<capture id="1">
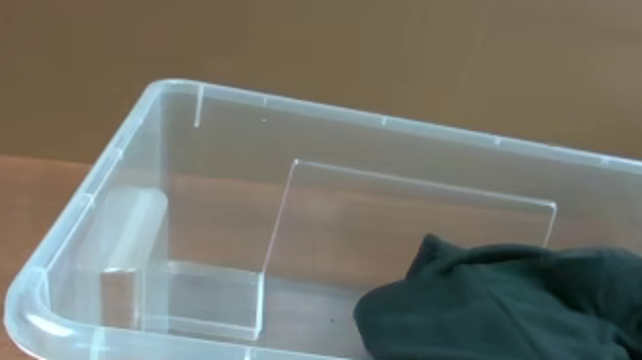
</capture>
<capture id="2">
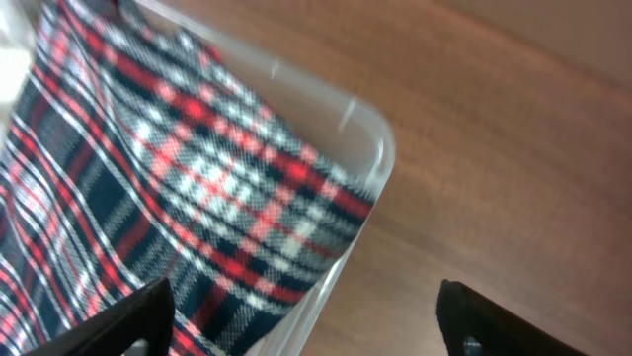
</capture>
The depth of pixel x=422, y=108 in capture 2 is 30.5 centimetres.
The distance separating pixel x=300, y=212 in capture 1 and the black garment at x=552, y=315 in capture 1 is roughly 17.6 centimetres.
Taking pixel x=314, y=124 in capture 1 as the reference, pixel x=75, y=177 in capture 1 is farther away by 14.3 centimetres.
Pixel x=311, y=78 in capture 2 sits 30.2 centimetres from the camera.
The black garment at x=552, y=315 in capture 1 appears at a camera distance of 36.4 centimetres.
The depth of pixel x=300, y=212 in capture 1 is 44.2 centimetres.
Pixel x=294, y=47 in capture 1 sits 57.9 centimetres from the camera.
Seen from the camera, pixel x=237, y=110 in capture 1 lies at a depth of 40.8 centimetres.
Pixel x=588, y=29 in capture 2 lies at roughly 28.4 centimetres from the camera.
